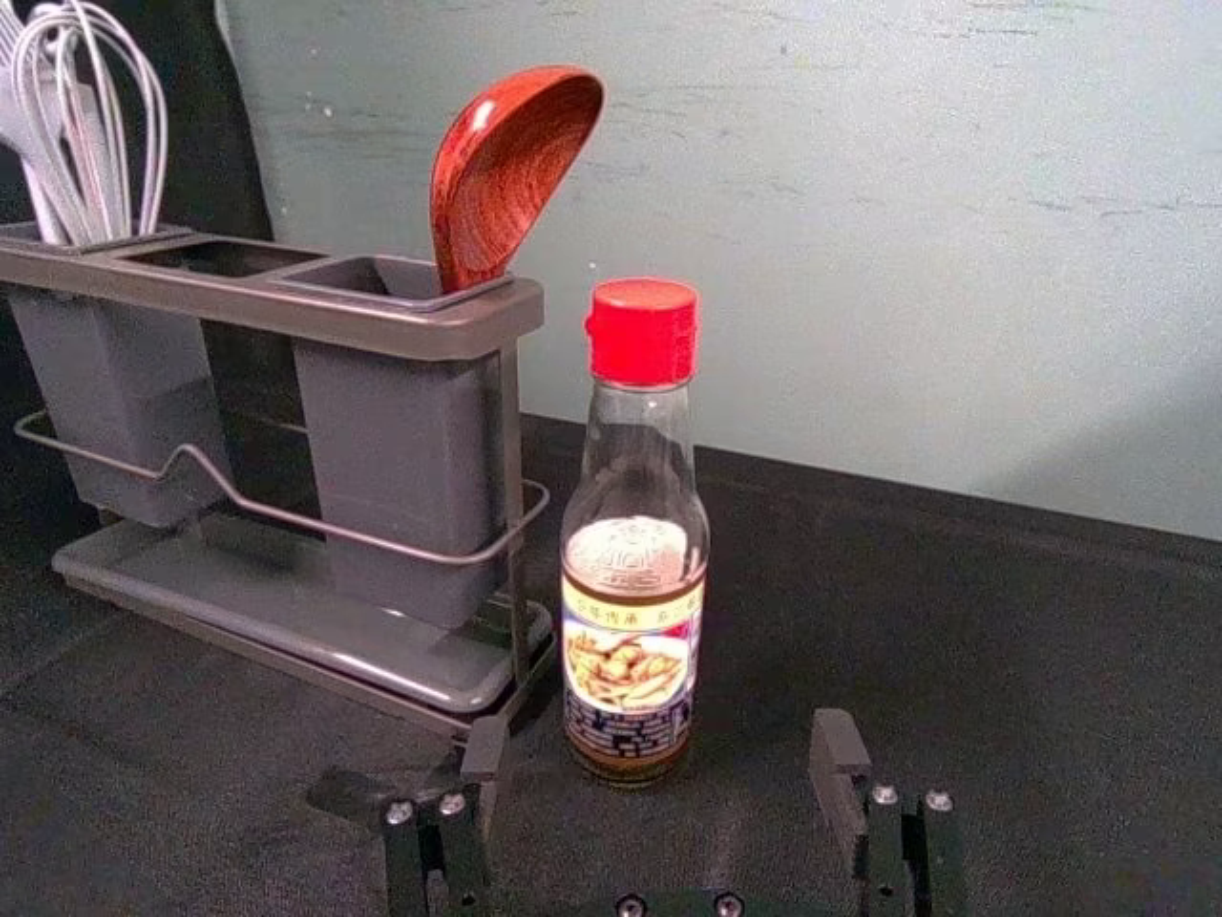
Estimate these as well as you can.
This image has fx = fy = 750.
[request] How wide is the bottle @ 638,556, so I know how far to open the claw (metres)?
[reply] 0.046m
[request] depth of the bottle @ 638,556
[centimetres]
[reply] 22.4cm
